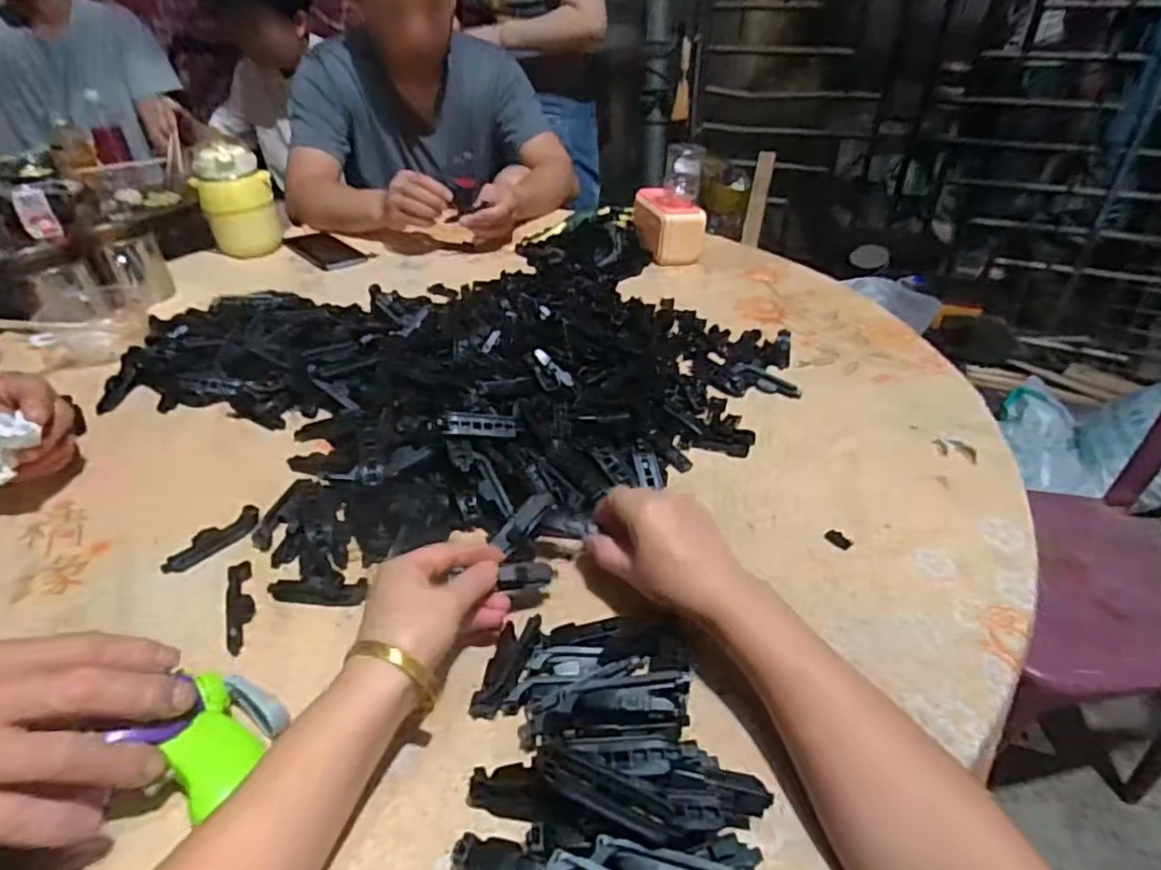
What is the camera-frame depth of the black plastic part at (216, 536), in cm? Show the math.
Edges: (160, 569), (259, 513)
Real span across the line of sight ~ 8.9 cm
Apparent span = sqrt((259 - 160)**2 + (569 - 513)**2) = 114 px
Focal length ~ 630 px
Depth = focal length * real span / apparent span = 630 * 8.9 / 114 = 49.2 cm
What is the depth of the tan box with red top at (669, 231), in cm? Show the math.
Edges: (662, 188), (662, 266)
Real span across the line of sight ~ 11.9 cm
Apparent span = 266 - 188 = 78 px
Depth = focal length * real span / apparent span = 630 * 11.9 / 78 = 96.1 cm
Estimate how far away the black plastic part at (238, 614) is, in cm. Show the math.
Edges: (239, 563), (239, 654)
Real span across the line of sight ~ 6.5 cm
Apparent span = 654 - 563 = 91 px
Depth = focal length * real span / apparent span = 630 * 6.5 / 91 = 45.0 cm
